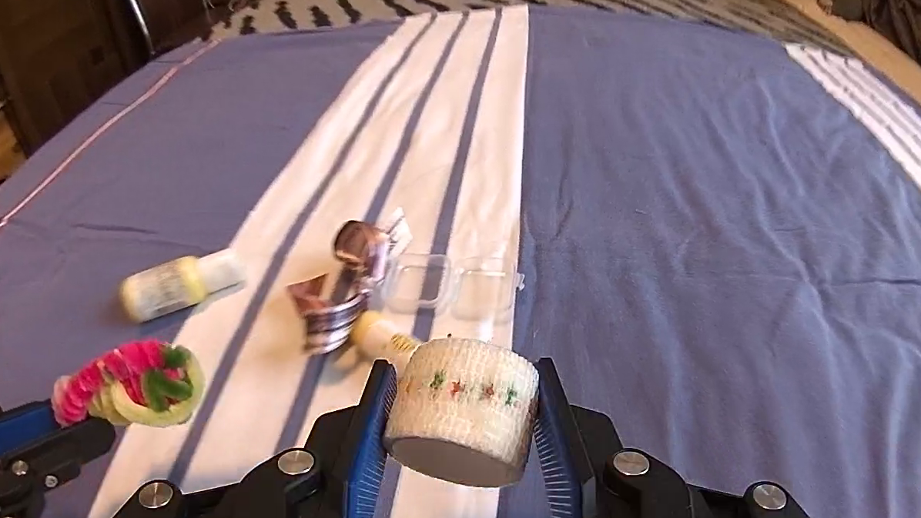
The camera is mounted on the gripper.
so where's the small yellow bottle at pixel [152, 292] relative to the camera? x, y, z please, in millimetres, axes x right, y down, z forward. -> (-189, 20, 250)
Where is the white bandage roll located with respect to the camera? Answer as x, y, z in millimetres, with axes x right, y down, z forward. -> (2, 30, 97)
